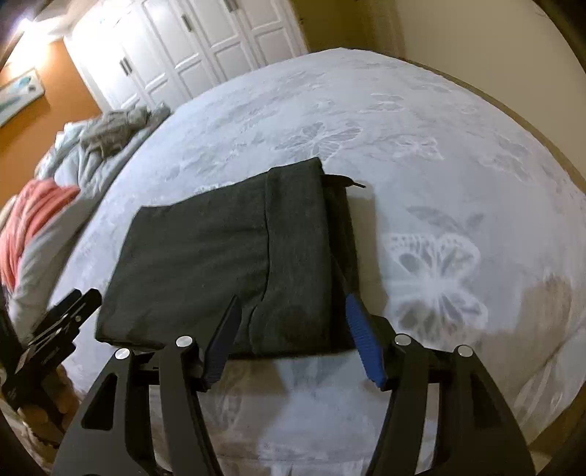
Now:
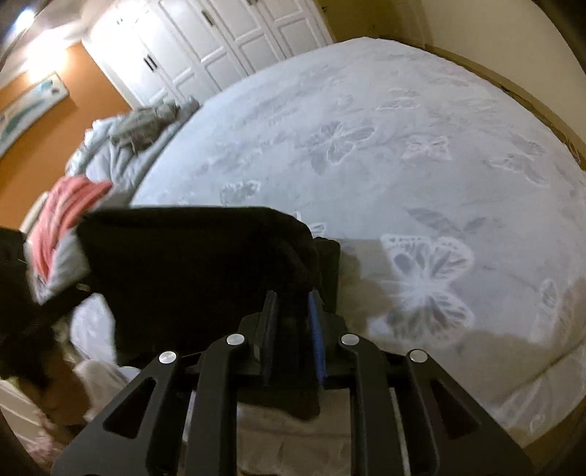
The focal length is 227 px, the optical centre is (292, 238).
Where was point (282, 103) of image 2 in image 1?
[258, 107]
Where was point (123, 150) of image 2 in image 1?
[92, 155]
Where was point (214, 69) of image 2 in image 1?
[188, 76]
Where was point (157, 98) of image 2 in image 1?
[129, 103]
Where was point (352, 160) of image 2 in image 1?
[340, 160]
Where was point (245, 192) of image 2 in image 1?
hidden
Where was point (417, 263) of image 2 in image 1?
[424, 261]
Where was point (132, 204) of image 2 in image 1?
[98, 210]
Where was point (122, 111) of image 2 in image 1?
[94, 115]
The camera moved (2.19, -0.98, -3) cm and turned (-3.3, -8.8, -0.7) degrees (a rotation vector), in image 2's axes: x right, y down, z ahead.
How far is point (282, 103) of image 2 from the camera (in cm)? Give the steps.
Same point in image 1: (258, 107)
Lens distortion: too large to triangulate
Depth by eye ≈ 54.9 cm
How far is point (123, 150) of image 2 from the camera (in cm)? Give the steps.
Same point in image 1: (92, 155)
Lens distortion: too large to triangulate
Depth by eye ≈ 108.1 cm
